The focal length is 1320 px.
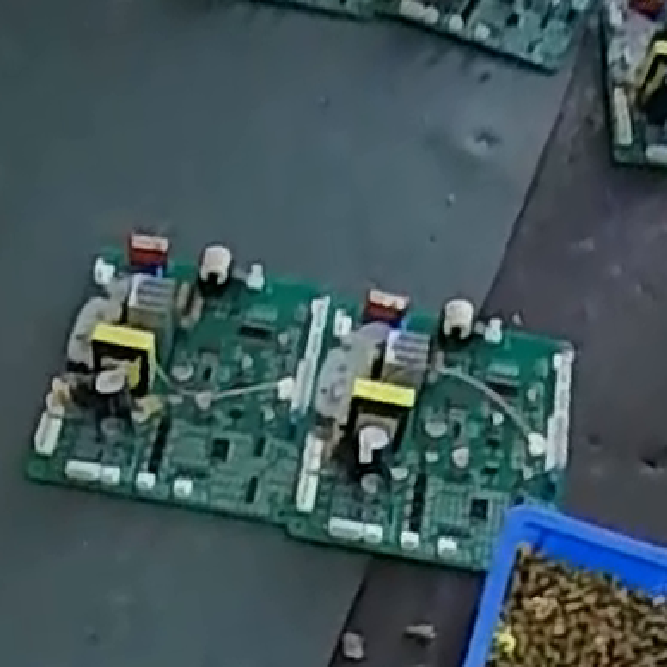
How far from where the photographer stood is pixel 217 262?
2.190ft

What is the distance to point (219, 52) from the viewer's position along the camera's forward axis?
0.775 meters

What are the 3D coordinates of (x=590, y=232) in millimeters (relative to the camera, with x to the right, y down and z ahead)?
(143, -56, 750)

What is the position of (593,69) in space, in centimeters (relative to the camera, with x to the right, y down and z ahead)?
(16.1, -16.3, 84.2)

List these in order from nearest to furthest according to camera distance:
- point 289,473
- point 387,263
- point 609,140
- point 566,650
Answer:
point 566,650
point 289,473
point 387,263
point 609,140

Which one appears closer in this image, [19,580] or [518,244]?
[19,580]

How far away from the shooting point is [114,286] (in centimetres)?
67.0

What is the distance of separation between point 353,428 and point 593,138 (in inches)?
11.58

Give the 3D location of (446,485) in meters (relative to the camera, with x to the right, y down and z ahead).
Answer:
(0.053, 0.072, 0.626)

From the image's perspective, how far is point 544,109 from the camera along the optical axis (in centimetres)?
81.0

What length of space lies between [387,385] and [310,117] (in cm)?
21.4

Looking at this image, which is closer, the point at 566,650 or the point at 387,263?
the point at 566,650

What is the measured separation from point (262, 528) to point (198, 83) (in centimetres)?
27.5

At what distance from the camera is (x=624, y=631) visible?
0.559m

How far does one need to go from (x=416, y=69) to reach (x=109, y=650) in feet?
1.368

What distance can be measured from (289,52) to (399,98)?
2.77 inches

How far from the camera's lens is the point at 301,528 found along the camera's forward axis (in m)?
0.604

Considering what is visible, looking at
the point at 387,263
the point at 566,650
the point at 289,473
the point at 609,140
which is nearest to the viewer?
the point at 566,650

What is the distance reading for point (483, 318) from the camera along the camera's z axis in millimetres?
688

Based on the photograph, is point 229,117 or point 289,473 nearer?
point 289,473

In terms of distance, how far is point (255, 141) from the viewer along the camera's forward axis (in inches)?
29.59

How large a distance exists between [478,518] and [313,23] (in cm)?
36.0

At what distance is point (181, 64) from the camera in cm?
76.4
